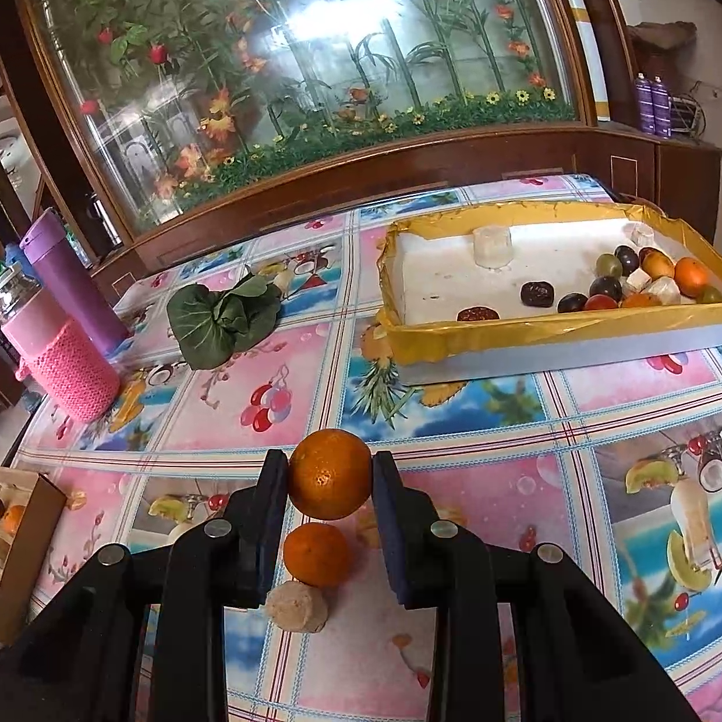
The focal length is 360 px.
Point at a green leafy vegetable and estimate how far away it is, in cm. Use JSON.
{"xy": [212, 326], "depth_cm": 31.9}
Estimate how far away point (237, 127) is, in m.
1.01
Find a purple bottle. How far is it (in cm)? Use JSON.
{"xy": [44, 244], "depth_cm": 33.6}
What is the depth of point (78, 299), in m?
0.40
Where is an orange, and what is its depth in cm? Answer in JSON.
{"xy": [332, 465], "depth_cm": 11.0}
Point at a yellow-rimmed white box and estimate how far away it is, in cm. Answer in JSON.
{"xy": [429, 273], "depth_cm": 30.5}
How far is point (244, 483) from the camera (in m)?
0.21
